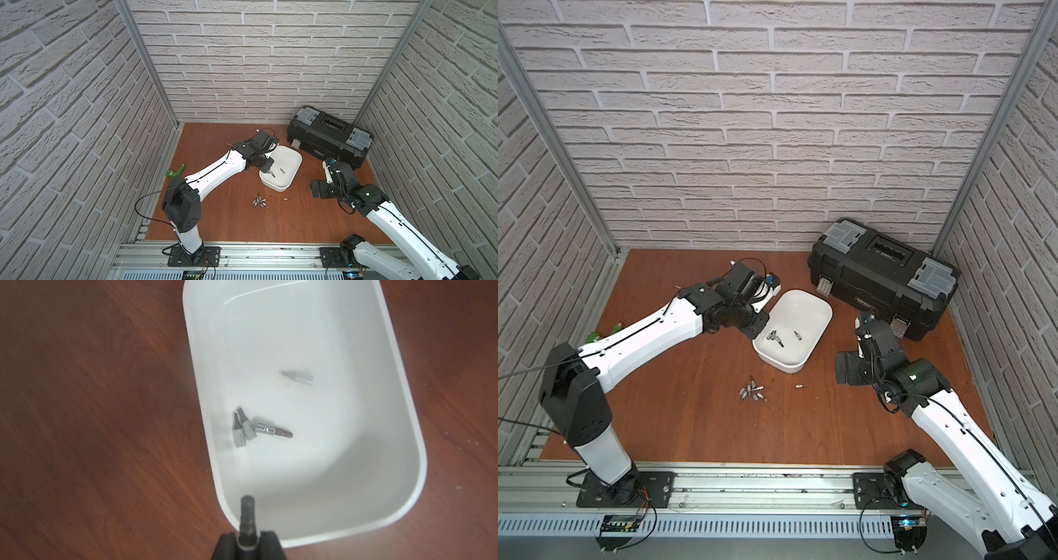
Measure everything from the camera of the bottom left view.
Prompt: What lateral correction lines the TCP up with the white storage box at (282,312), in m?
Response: right 0.036 m

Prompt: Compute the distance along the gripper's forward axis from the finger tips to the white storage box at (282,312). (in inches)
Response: 8.8 in

